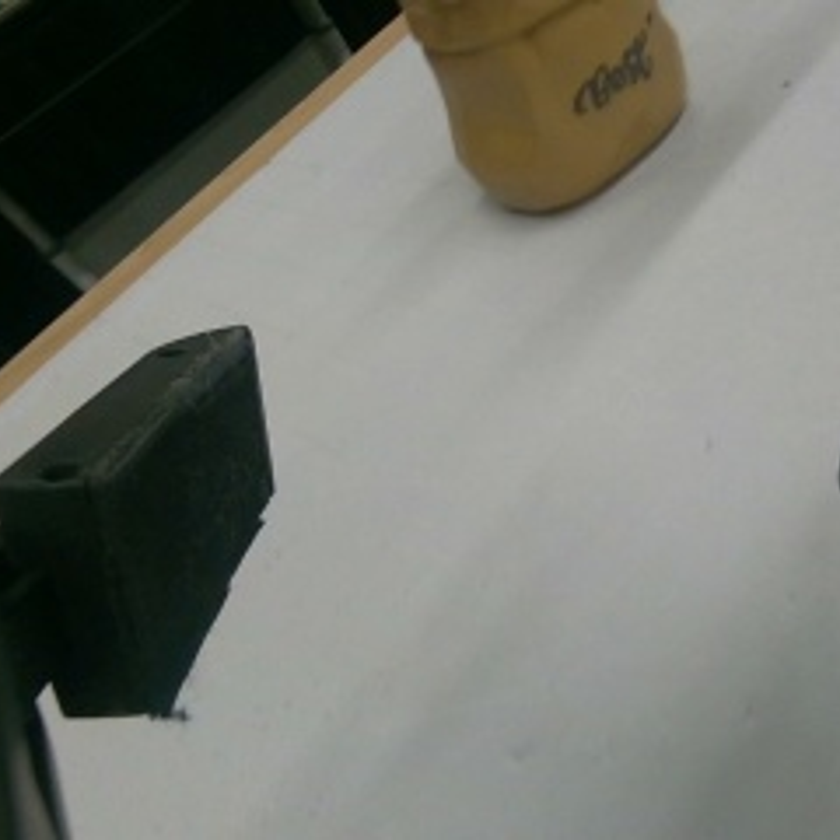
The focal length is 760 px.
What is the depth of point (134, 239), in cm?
157.6
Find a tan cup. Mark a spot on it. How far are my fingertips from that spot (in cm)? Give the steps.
Where the fingertips would meet: pixel (552, 388), depth ≈ 10.8 cm
Tan cup: pixel (558, 68), depth ≈ 22.5 cm
Forward = object depth - fingertip depth = 22.5 - 10.8 = 11.7 cm
Right of the fingertips ≈ 0.7 cm
Down from the fingertips ≈ -10.0 cm
Straight-line distance = √(forward² + right² + down²) = √(11.7² + 0.7² + (-10.0)²) = 15.4 cm
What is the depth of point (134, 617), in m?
0.072
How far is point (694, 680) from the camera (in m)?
0.142
